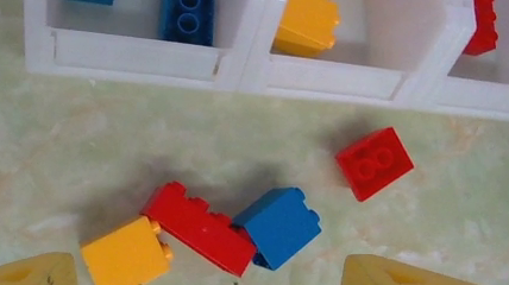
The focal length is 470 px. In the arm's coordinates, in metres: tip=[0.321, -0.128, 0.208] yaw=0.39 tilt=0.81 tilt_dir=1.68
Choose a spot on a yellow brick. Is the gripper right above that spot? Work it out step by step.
Yellow brick: at (126, 258)
Spot straight below the gripper: (124, 232)
Offset right in the picture ≈ 0.002 m
Offset up in the picture ≈ -0.014 m
Picture right, in the arm's axes = (cos(yaw), sin(yaw)) = (cos(0.39), sin(0.39)) = (0.925, 0.380)
Picture up, in the arm's axes = (-sin(yaw), cos(yaw)) = (-0.380, 0.925)
Move = offset right × picture right + offset up × picture up = 0.002 × (0.925, 0.380) + (-0.014) × (-0.380, 0.925) = (0.007, -0.012) m
Goal = tip + move = (0.321, -0.128) + (0.007, -0.012) = (0.328, -0.140) m
Length of the move = √(0.007² + (-0.012)²) = 0.014 m
Lined up (within 0.02 m)? 0.014 < 0.02, so yes
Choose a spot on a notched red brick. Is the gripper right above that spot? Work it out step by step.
Notched red brick: at (201, 227)
Spot straight below the gripper: (124, 232)
Offset right in the picture ≈ 0.042 m
Offset up in the picture ≈ 0.003 m
Picture right, in the arm's axes = (cos(yaw), sin(yaw)) = (cos(0.39), sin(0.39)) = (0.925, 0.380)
Picture up, in the arm's axes = (-sin(yaw), cos(yaw)) = (-0.380, 0.925)
Move = offset right × picture right + offset up × picture up = 0.042 × (0.925, 0.380) + 0.003 × (-0.380, 0.925) = (0.038, 0.019) m
Goal = tip + move = (0.321, -0.128) + (0.038, 0.019) = (0.359, -0.109) m
Length of the move = √(0.038² + 0.019²) = 0.042 m
Lined up (within 0.02 m)? 0.042 ≥ 0.02, so no
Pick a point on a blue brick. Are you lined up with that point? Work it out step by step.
Blue brick: at (277, 227)
Spot straight below the gripper: (124, 232)
Offset right in the picture ≈ 0.087 m
Offset up in the picture ≈ 0.003 m
Picture right, in the arm's axes = (cos(yaw), sin(yaw)) = (cos(0.39), sin(0.39)) = (0.925, 0.380)
Picture up, in the arm's axes = (-sin(yaw), cos(yaw)) = (-0.380, 0.925)
Move = offset right × picture right + offset up × picture up = 0.087 × (0.925, 0.380) + 0.003 × (-0.380, 0.925) = (0.079, 0.036) m
Goal = tip + move = (0.321, -0.128) + (0.079, 0.036) = (0.400, -0.092) m
Length of the move = √(0.079² + 0.036²) = 0.087 m
Lined up (within 0.02 m)? 0.087 ≥ 0.02, so no
